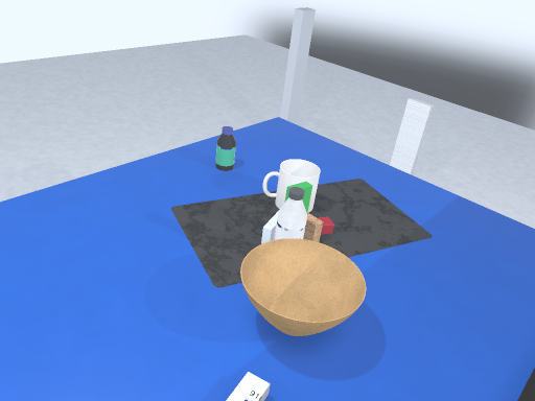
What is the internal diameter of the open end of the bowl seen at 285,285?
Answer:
21.3 centimeters
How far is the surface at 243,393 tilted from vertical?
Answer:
90°
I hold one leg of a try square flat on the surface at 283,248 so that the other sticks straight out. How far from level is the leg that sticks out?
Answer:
23°
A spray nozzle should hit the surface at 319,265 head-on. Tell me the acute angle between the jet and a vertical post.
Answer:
59°
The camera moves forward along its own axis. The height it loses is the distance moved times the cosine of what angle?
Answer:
59°
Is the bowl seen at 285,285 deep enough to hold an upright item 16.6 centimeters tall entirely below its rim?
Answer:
No
